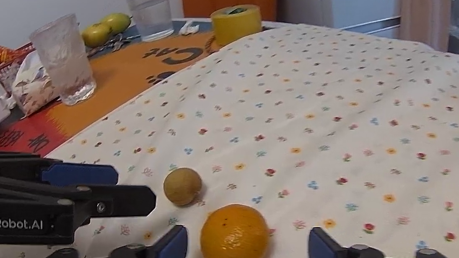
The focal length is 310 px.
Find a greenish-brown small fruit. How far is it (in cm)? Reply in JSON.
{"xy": [183, 184], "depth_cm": 21.4}
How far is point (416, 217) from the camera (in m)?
0.181
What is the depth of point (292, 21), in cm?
101.6
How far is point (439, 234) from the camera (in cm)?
16.8
